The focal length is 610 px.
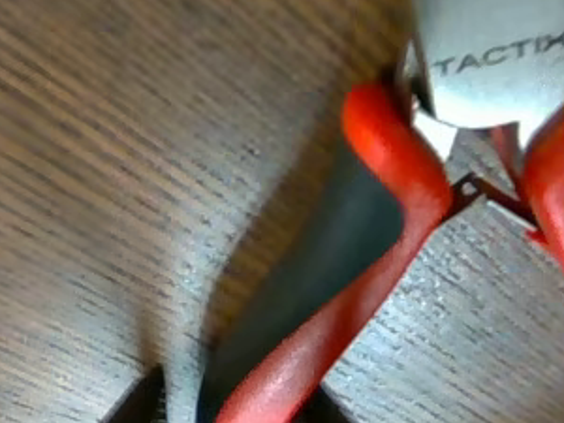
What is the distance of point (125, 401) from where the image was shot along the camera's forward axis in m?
0.081

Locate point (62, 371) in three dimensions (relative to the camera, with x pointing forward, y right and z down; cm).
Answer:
(9.3, -3.4, 2.5)

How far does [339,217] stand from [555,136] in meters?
0.021

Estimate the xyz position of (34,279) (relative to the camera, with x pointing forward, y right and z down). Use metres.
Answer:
(0.080, -0.033, 0.009)

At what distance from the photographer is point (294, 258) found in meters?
0.068

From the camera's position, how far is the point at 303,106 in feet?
0.210

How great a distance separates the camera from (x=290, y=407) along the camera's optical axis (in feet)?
0.254

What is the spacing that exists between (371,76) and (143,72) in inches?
0.91

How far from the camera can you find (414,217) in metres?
0.058

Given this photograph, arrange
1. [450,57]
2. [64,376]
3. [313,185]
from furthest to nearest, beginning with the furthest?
[64,376] → [313,185] → [450,57]

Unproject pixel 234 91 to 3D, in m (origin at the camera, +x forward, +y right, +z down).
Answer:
(0.063, -0.005, -0.012)

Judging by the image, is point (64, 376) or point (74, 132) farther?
point (64, 376)

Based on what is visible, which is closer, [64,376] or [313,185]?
[313,185]

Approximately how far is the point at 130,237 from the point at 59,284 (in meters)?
0.014

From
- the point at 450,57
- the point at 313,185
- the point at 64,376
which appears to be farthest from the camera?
the point at 64,376

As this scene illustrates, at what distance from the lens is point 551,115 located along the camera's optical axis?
0.054m

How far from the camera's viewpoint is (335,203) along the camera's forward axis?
62 mm

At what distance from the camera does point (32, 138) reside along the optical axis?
0.065 meters

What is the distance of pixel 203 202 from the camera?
0.072m

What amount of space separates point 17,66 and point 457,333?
0.069m

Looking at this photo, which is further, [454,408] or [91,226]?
[454,408]

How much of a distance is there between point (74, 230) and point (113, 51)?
2.5 cm

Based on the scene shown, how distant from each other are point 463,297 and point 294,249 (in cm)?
3.0
